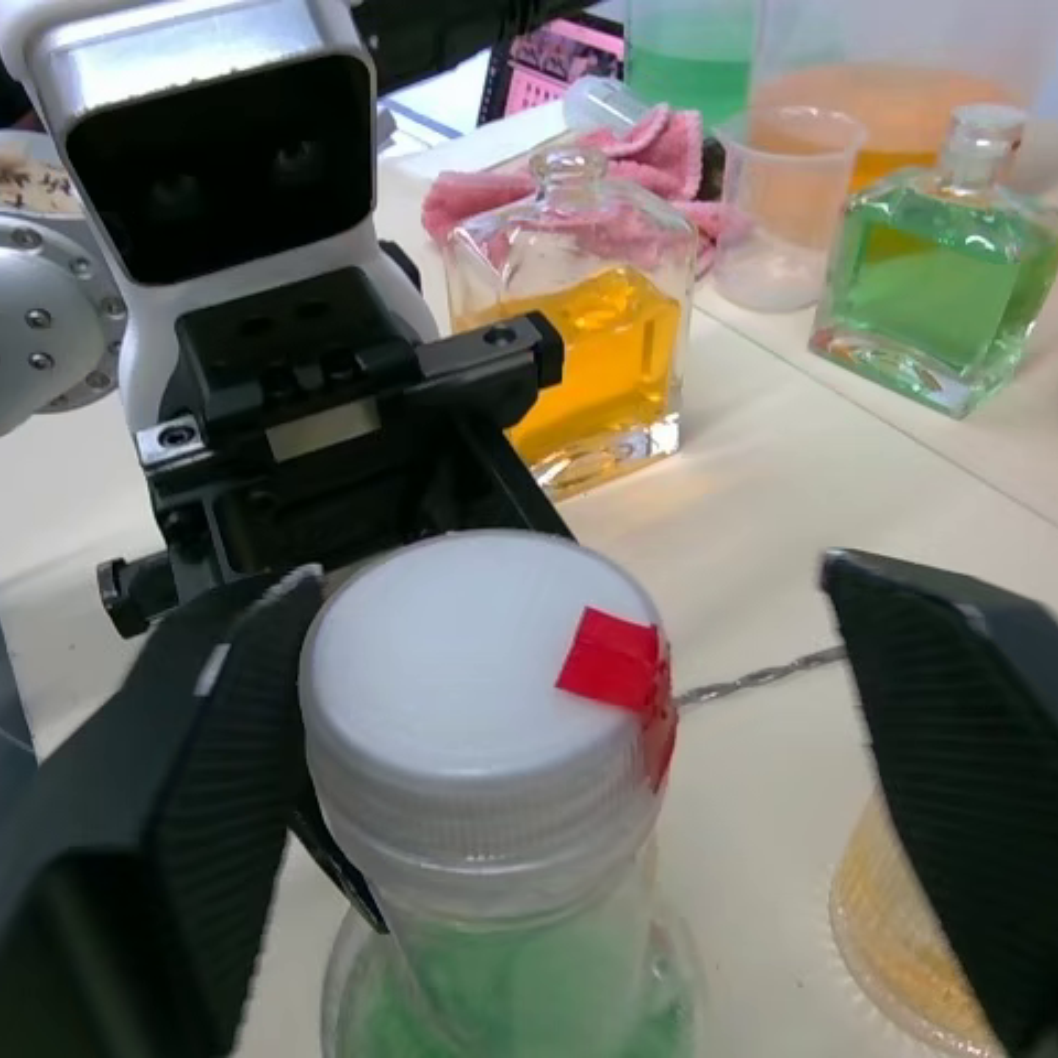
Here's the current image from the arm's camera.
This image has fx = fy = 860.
**Question:** For my lab report, what is the width of the white cap at x=483, y=792?
**Answer:** 3.3cm.

